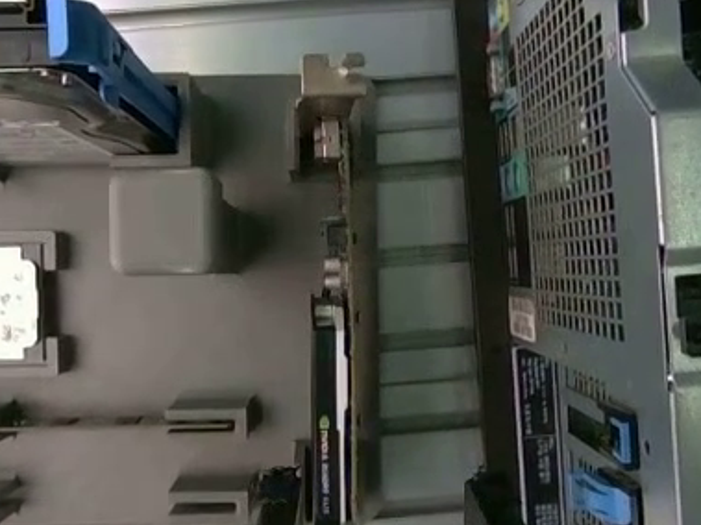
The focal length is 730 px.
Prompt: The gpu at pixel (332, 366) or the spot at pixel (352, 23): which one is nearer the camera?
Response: The gpu at pixel (332, 366)

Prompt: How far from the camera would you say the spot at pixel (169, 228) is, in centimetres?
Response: 19.5 centimetres

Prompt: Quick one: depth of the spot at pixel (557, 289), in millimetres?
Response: 260 millimetres

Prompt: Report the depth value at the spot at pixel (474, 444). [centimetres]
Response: 34.4 centimetres

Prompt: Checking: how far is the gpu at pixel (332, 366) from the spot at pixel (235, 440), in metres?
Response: 0.078 metres

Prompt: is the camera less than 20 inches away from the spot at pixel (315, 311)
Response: Yes

